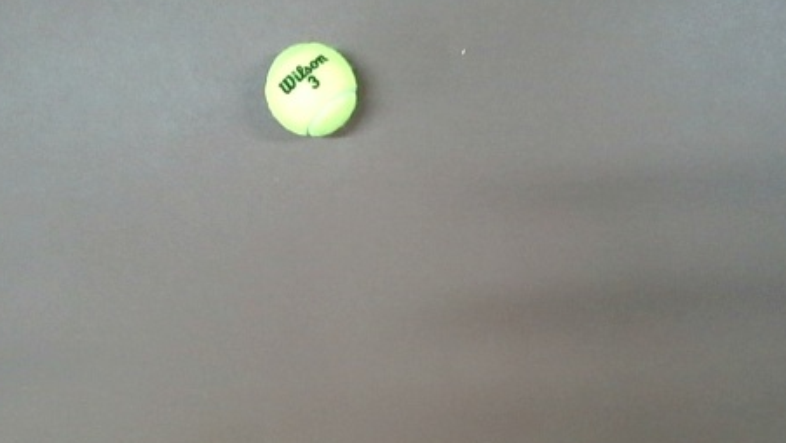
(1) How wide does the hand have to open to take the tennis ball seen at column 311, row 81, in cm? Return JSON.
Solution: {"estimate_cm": 6.7}
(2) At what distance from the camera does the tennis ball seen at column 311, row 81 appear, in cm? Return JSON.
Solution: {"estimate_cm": 48.7}
